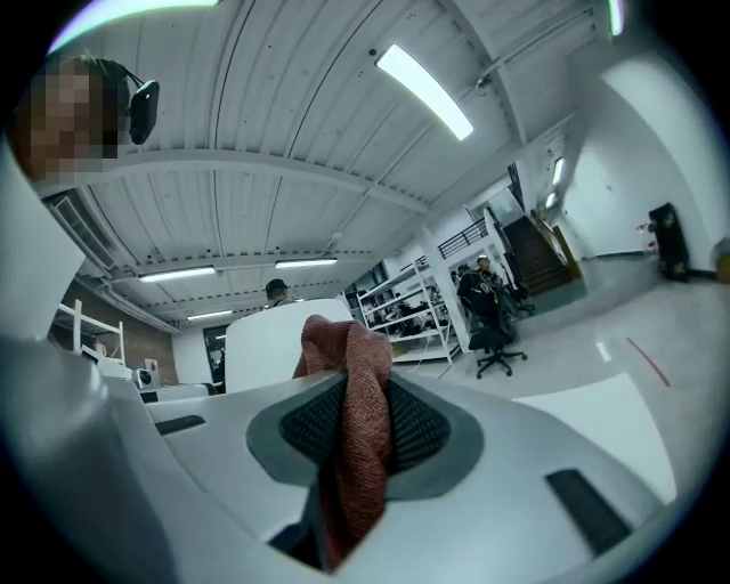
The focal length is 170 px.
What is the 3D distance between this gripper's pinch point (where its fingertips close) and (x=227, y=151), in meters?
2.063

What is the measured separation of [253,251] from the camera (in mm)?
2748

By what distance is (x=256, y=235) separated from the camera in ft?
7.917

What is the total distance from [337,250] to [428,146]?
8.871 ft

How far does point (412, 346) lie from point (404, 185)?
3469mm

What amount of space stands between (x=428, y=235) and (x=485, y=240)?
4738 mm

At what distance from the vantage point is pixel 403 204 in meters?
2.591

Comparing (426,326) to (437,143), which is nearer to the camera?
(437,143)

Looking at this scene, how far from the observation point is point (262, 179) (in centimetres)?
160.5

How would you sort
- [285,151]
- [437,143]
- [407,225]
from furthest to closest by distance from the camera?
[407,225] → [437,143] → [285,151]

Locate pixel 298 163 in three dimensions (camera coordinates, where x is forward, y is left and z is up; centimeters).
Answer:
(151.5, 71.3, 129.4)

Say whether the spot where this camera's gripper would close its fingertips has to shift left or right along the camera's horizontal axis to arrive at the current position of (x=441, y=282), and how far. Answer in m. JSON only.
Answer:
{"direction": "right", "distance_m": 1.431}

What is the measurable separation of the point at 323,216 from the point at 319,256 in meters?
1.229

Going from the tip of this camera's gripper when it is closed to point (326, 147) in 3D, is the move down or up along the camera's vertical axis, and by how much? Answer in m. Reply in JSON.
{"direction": "up", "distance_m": 1.529}

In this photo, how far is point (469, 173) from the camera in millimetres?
2399

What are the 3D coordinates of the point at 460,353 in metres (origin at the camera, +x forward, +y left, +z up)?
(2.812, -1.717, -1.211)

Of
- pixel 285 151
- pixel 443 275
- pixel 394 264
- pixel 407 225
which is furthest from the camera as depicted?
pixel 394 264

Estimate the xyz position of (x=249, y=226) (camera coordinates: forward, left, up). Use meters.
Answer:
(2.170, 1.715, 0.887)

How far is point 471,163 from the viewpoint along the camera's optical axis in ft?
7.191

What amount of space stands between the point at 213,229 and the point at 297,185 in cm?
137.3

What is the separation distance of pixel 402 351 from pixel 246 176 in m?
4.081

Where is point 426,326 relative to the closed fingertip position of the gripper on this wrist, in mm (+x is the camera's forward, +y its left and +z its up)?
(3204, -1207, -750)

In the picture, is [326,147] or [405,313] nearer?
[326,147]

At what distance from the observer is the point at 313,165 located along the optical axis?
5.337ft

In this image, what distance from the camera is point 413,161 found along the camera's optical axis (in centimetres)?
200.5

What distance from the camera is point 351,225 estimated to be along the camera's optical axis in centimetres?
308.7

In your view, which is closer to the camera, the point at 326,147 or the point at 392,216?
the point at 326,147
